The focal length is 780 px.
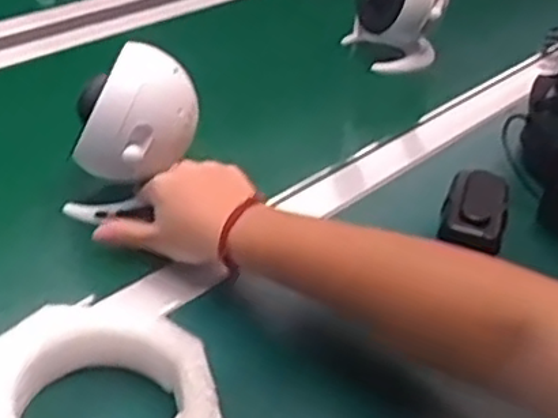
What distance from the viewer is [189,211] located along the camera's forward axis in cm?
58.7

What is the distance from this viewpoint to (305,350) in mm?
590

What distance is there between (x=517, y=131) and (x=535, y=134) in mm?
17

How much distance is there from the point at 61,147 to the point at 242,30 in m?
0.315

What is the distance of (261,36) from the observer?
108.2 centimetres

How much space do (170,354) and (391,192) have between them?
0.323 metres

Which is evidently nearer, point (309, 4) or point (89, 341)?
point (89, 341)

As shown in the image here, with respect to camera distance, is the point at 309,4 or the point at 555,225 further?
the point at 309,4

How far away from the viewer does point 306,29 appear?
42.09 inches

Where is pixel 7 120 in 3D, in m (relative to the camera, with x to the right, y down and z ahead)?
(-0.316, -0.103, 0.886)

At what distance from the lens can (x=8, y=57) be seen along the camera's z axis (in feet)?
3.053

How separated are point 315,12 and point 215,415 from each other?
78.8 cm

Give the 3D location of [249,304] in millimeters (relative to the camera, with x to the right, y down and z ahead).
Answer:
(-22, 71, 589)

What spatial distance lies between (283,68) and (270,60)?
23 millimetres

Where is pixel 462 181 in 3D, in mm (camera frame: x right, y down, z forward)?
(162, -25, 707)

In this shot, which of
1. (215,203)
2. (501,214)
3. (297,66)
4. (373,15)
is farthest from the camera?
(297,66)

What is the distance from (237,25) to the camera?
3.541 ft

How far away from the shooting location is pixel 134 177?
64.3 cm

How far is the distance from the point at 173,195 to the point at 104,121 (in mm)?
87

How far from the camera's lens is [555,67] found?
1.013 m

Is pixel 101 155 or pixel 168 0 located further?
pixel 168 0

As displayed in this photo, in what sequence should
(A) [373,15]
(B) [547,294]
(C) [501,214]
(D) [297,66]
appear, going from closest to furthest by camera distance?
(B) [547,294] < (C) [501,214] < (A) [373,15] < (D) [297,66]

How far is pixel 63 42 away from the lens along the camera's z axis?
97.6 cm
